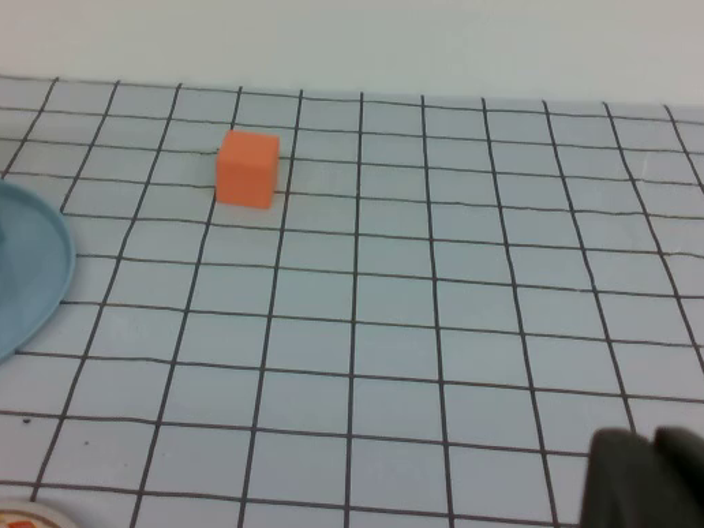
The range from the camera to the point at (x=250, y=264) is 51.2 cm.
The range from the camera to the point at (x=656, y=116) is 67.5 cm.
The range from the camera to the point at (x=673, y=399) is 46.2 cm.
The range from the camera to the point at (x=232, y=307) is 48.3 cm.
